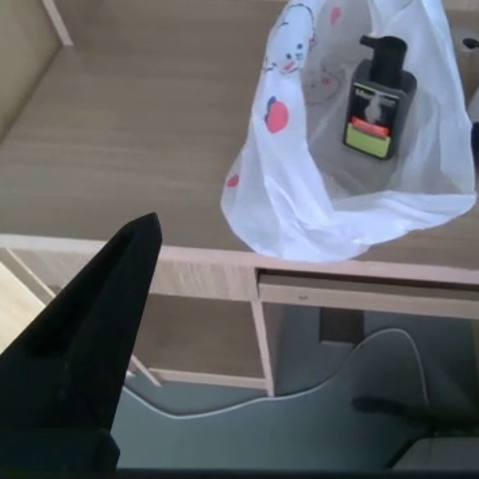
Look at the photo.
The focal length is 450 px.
> width check, the dark pump bottle vs 3.2 centimetres: is it wider
A) Yes
B) No
A) Yes
> Could you figure out which of the bag and the dark pump bottle is farther away?
A) the bag
B) the dark pump bottle
B) the dark pump bottle
> Estimate, in the real 3D scene, the distance from the bag @ (319, 201) to the dark pump bottle @ (382, 82).
A) 26.2 centimetres
B) 17.0 centimetres
C) 11.0 centimetres
D) 7.1 centimetres
B) 17.0 centimetres
